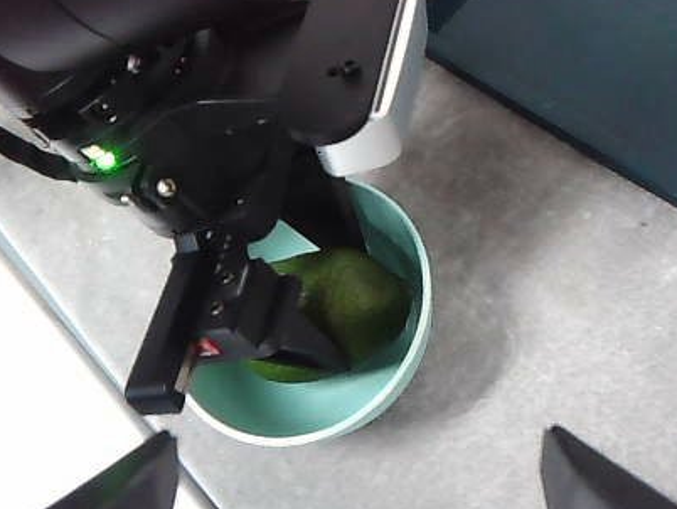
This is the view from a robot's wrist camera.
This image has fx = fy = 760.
> Distance of the spot @ x=667, y=37 relative to point x=214, y=39? (in centimetres) A rough figure will do. Just the number.
24
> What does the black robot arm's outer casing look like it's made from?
It looks like it's made mostly of hard black plastic or coated metal.
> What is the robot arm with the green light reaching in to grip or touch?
a green, avocado-like object
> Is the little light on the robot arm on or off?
on
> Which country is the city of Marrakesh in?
Marrakesh is in Morocco.
